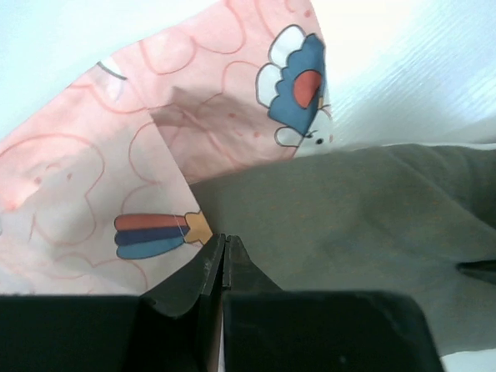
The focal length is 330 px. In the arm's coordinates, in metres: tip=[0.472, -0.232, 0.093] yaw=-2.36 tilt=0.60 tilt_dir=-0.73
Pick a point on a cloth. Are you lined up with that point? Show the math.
Cloth: at (379, 217)
Spot straight below the gripper: (232, 206)
Offset right in the image ≈ 0.088 m
Offset up in the image ≈ -0.005 m
Image right, in the arm's axes = (cos(yaw), sin(yaw)) = (cos(-2.36), sin(-2.36)) = (-0.710, -0.704)
Image up, in the arm's axes = (-sin(yaw), cos(yaw)) = (0.704, -0.710)
Move = offset right × image right + offset up × image up = 0.088 × (-0.710, -0.704) + (-0.005) × (0.704, -0.710) = (-0.066, -0.058) m
Target = tip + move = (0.472, -0.232) + (-0.066, -0.058) = (0.406, -0.290) m
Length of the move = √((-0.066)² + (-0.058)²) = 0.088 m
Lined up (within 0.02 m)? 0.088 ≥ 0.02, so no
